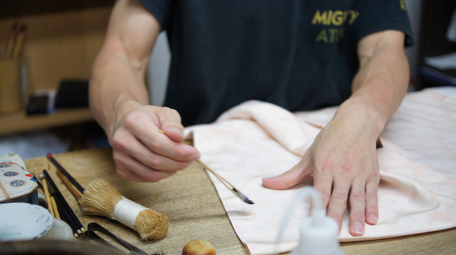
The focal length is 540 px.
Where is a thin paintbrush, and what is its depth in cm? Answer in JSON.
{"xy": [223, 181], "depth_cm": 66.8}
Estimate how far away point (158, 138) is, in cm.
59.1
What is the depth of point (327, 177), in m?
0.62
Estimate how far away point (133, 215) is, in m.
0.57
